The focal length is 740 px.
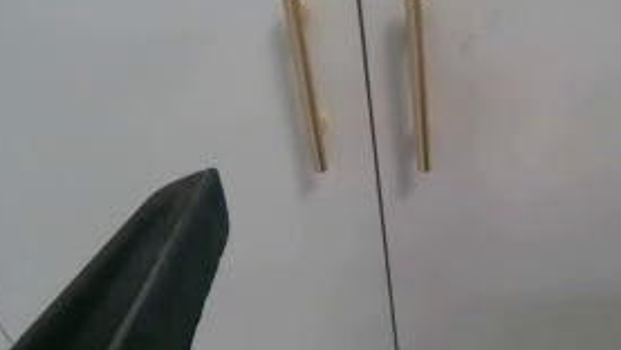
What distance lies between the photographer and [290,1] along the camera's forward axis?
461 mm

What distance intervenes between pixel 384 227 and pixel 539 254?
138 millimetres

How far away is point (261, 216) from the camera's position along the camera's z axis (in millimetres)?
626

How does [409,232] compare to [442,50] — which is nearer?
[442,50]

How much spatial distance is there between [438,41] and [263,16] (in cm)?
11.6

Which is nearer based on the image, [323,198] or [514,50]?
[514,50]

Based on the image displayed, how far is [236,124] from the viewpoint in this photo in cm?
56.8

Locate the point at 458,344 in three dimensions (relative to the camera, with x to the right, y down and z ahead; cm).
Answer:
(14.5, 16.7, 71.1)

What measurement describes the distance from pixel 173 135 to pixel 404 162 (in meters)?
0.173

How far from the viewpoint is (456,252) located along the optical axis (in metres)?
0.629

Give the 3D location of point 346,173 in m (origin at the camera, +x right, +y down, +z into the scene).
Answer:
(0.029, -0.001, 0.587)

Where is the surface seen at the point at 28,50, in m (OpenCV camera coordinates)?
(-0.188, -0.083, 0.551)

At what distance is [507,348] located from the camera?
708 millimetres

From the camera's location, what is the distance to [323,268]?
660 millimetres

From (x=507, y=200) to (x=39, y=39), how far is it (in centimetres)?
35.6

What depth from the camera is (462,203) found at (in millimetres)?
592

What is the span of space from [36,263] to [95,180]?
0.407 feet

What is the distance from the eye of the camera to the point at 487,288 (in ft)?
2.149

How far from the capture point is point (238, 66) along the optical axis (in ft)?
1.757

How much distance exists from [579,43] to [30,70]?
1.245 ft
